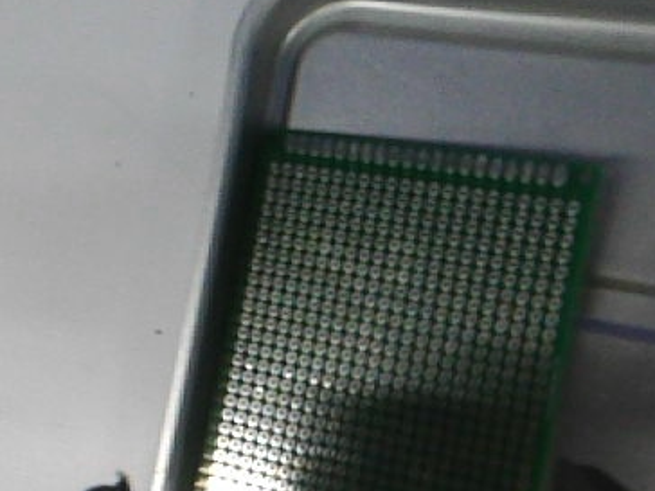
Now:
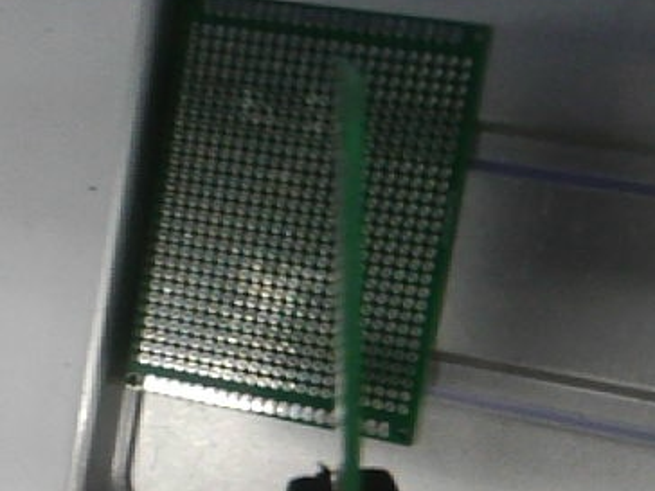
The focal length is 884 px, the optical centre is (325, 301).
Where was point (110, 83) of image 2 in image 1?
[181, 221]
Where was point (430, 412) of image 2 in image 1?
out of view
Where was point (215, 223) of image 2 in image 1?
[287, 378]
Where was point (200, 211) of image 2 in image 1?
[272, 363]
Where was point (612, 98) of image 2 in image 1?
out of view
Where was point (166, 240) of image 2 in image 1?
[235, 393]
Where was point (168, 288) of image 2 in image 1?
[235, 447]
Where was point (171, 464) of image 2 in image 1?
out of view
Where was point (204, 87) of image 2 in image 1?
[280, 229]
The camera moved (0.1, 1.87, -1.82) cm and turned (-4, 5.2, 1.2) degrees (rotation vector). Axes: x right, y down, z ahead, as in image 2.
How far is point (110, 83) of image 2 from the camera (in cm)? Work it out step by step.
Same point in image 1: (181, 221)
Lens distortion: small
Corrected for the turn = (181, 221) rotated by (4, -5.2, -1.2) degrees = (93, 160)
Disparity in y = 160 - 83 = 77 px
Pixels from centre = 160 - 301 = -141 px
Depth = (focal length * move down - pixels from centre * move ahead) / disparity = (884 * 1.87 - (-141) * (-1.82)) / 77 = (1653.08 - 256.62) / 77 = 1396.46 / 77 = 18.1 cm
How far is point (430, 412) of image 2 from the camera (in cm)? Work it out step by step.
Same point in image 1: out of view, so can't triangulate
Depth by eye ~ 17.3 cm
